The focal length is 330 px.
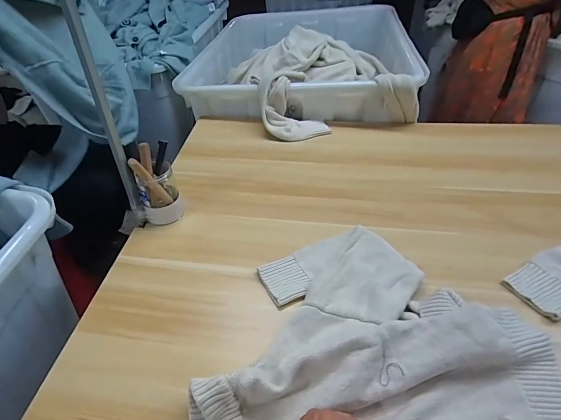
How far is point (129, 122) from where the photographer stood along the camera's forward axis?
3.159ft

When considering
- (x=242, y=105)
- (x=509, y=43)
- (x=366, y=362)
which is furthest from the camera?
(x=509, y=43)

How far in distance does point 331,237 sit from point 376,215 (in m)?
0.127

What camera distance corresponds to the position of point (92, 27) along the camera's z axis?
867mm

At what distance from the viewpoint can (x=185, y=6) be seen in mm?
1389

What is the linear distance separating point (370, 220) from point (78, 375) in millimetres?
577

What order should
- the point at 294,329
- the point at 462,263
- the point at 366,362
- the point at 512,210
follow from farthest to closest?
the point at 512,210
the point at 462,263
the point at 294,329
the point at 366,362

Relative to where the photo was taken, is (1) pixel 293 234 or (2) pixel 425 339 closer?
(2) pixel 425 339

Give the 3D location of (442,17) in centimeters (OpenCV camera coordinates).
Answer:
(73.5, -89.1, 160.3)

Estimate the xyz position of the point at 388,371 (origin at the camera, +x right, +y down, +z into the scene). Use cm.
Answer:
(13.6, 20.8, 44.0)

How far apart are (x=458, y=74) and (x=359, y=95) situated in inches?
27.32

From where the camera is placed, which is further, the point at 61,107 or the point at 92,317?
the point at 61,107

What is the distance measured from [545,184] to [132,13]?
1.600 metres

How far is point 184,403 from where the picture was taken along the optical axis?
1.370ft

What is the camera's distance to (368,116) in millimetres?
997

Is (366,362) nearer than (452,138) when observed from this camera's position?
Yes

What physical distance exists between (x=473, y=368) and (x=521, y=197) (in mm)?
481

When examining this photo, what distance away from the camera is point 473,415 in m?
0.428

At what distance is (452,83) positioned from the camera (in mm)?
1421

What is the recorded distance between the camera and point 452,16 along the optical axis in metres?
1.562

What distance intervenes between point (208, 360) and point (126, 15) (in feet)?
4.850

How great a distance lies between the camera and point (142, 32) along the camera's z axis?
4.049ft

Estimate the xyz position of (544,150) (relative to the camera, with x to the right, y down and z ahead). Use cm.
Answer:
(72.2, -16.5, 99.1)
